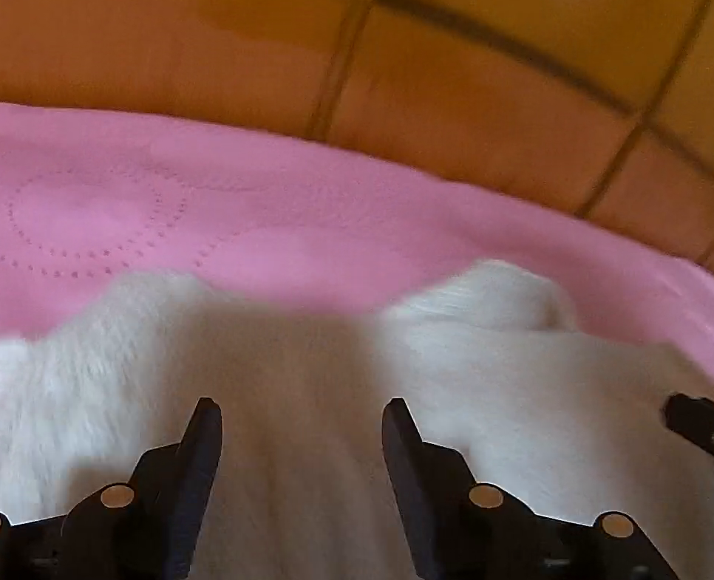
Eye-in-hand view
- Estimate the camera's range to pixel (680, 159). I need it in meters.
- 0.502 meters
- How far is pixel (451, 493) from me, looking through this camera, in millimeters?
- 84 millimeters
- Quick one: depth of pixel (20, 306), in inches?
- 6.5 inches
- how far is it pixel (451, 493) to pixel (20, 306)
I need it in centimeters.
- 19.1 centimeters
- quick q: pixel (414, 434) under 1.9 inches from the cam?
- no
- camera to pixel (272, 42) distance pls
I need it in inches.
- 13.6 inches
